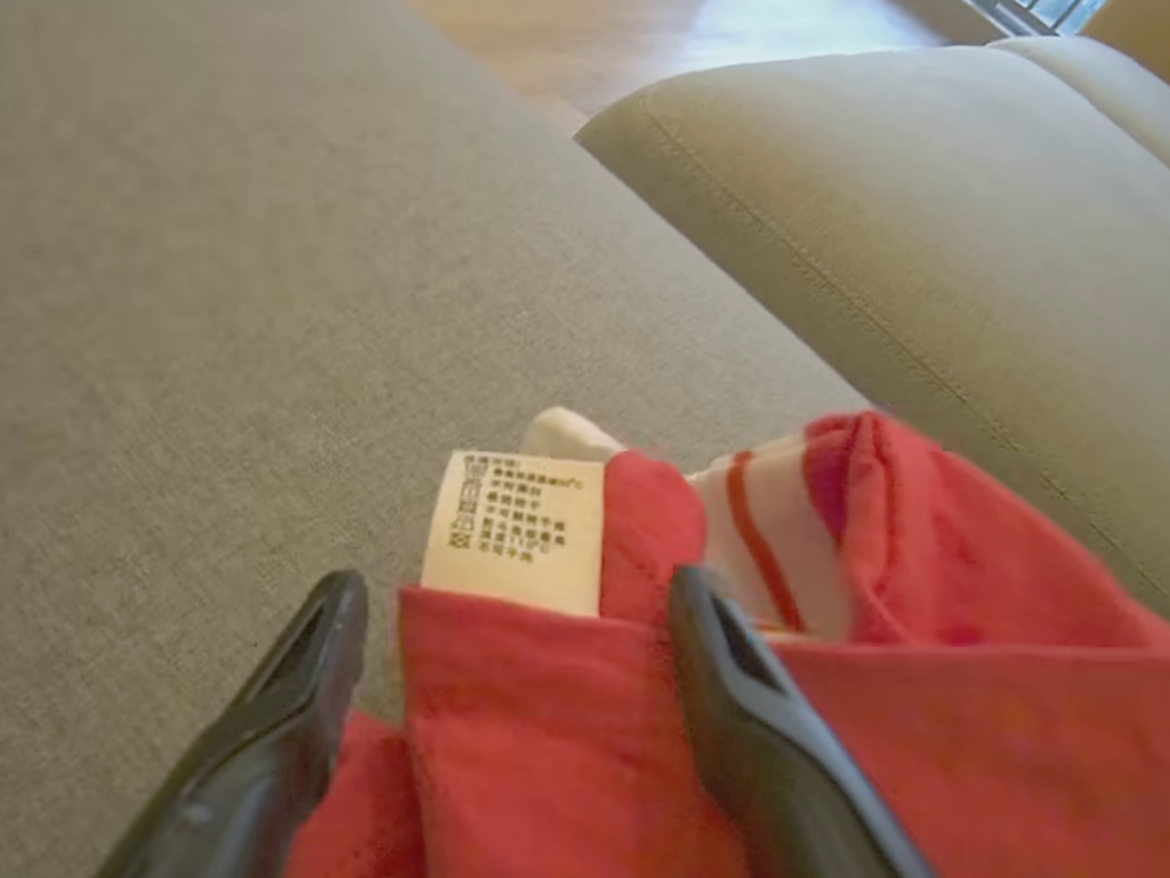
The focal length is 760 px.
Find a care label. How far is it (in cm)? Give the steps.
Position in the image: (511, 523)
Opposite edges: (431, 518), (601, 539)
Span in the image = sqrt((601 - 431)^2 + (539 - 518)^2) = 171 px
Physical span ≈ 2.6 cm
Depth = focal length * physical span / span in the image = 760 * 2.6 / 171 = 11.6 cm
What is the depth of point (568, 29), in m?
1.410
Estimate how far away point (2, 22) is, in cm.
22.1
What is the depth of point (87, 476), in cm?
15.1
